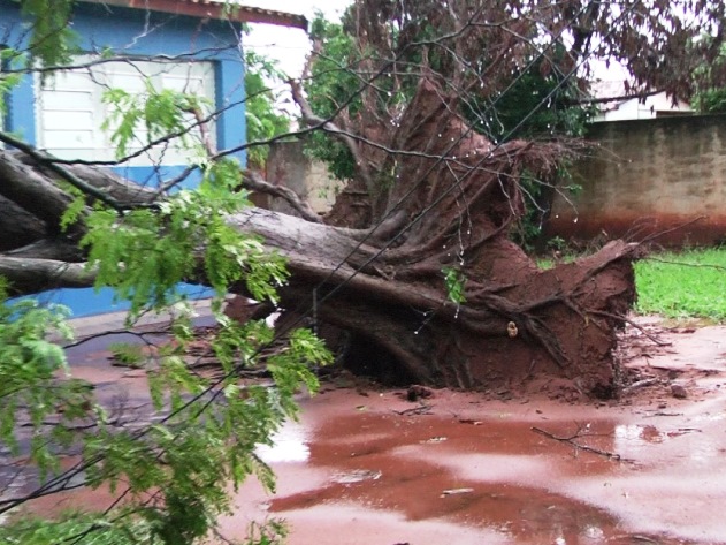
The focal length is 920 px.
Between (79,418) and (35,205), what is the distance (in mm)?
2574

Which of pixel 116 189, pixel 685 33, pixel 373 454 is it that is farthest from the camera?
pixel 685 33

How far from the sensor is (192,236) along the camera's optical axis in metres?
3.17

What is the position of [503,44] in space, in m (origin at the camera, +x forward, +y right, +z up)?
(7.96, 1.21, 1.96)

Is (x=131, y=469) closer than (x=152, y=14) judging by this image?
Yes

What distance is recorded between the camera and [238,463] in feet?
11.2

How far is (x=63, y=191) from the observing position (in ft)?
16.5

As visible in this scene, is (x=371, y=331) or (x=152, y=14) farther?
(x=152, y=14)

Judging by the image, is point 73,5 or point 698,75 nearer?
point 73,5

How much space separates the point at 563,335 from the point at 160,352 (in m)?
5.38

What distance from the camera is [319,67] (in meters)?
8.16

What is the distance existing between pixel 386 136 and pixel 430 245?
4.33ft

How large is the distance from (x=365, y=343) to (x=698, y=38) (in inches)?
371

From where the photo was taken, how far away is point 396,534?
193 inches

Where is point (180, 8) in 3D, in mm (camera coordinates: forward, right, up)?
(10785, -2157, 3106)

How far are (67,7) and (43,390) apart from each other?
5.84 feet

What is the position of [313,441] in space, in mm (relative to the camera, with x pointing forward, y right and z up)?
(6992, -377, -1287)

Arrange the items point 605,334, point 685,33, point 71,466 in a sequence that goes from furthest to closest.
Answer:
point 685,33
point 605,334
point 71,466

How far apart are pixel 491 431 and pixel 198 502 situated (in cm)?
409

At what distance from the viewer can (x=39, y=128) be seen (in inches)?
480

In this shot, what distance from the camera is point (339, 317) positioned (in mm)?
8755

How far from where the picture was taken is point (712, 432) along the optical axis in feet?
21.7

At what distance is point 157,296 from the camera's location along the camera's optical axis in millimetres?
3209
